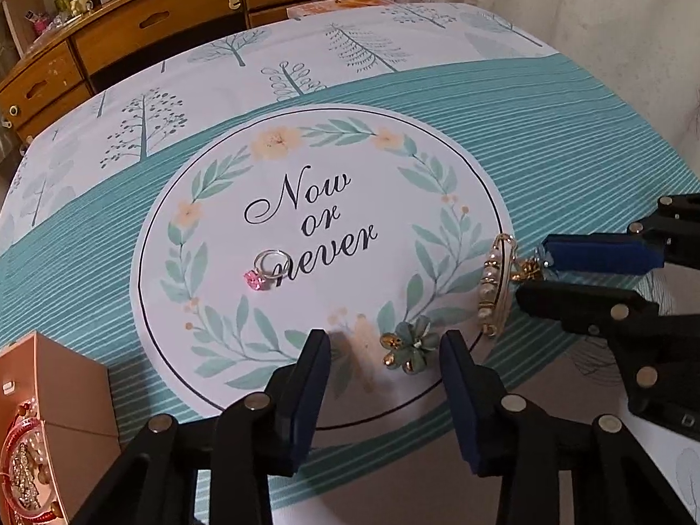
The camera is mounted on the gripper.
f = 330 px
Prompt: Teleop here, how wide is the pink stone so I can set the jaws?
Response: 23mm

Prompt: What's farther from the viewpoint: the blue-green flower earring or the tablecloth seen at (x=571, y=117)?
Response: the tablecloth

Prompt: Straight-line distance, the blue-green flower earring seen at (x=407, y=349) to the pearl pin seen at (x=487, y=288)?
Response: 45mm

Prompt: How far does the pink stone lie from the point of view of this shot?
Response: 145mm

